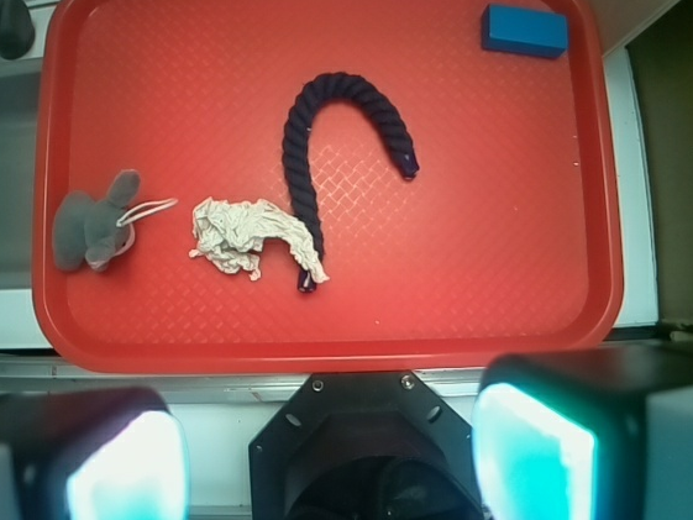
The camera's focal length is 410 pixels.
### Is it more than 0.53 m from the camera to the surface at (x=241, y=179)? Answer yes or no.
no

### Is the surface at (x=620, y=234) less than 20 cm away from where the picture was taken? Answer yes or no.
no

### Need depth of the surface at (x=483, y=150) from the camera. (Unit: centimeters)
It's about 30.0 cm away.

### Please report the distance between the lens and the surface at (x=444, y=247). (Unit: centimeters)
About 29.2 cm from the camera.

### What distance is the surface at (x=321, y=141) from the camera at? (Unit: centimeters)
Somewhere near 29.2 cm.

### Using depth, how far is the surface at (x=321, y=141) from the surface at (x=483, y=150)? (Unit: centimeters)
Just about 11.8 cm.

